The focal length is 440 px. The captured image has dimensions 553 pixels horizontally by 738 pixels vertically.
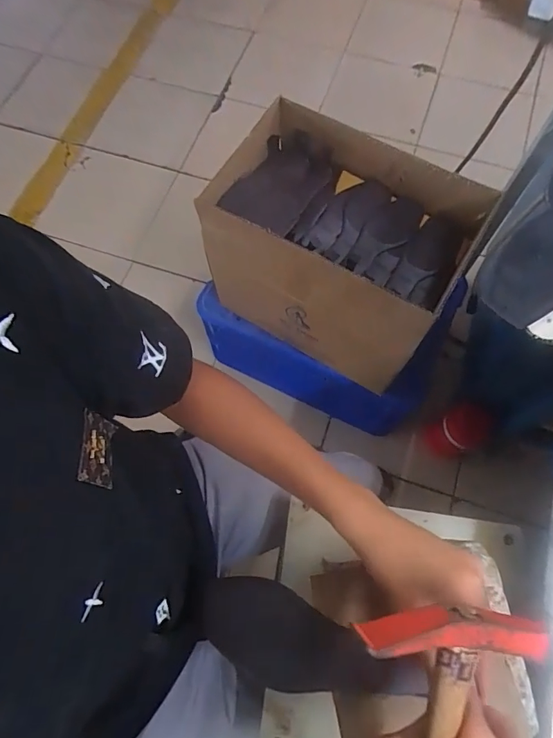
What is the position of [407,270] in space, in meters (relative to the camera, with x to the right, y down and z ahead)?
(0.241, -0.181, 0.808)

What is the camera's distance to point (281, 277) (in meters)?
0.81

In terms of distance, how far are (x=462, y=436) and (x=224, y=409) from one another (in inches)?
34.23

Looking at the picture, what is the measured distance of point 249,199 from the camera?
0.78 m

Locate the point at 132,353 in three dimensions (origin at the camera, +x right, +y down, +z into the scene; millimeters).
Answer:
(-116, -12, 354)

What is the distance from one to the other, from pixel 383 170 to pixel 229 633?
2.573 ft

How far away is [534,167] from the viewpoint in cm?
77.3

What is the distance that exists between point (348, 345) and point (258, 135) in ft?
1.42

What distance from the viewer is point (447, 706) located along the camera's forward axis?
0.27 meters

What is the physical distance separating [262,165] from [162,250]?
98.7 cm

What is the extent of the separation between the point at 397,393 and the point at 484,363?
0.754 feet

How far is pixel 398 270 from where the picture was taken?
81.1cm

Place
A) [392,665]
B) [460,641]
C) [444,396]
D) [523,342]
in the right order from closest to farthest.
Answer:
[460,641], [392,665], [523,342], [444,396]

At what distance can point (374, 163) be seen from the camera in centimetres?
82.7

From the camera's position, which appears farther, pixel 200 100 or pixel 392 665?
pixel 200 100

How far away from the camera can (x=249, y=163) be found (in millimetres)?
855

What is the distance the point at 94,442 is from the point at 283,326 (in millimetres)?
687

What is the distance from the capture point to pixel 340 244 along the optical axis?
80.8 centimetres

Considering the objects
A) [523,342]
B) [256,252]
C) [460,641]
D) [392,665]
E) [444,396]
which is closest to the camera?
[460,641]

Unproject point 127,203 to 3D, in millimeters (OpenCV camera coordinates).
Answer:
(-584, -649, 1730)

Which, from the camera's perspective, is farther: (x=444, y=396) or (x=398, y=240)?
(x=444, y=396)

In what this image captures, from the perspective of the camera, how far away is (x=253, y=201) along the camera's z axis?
77.4cm

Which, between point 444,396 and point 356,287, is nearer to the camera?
point 356,287
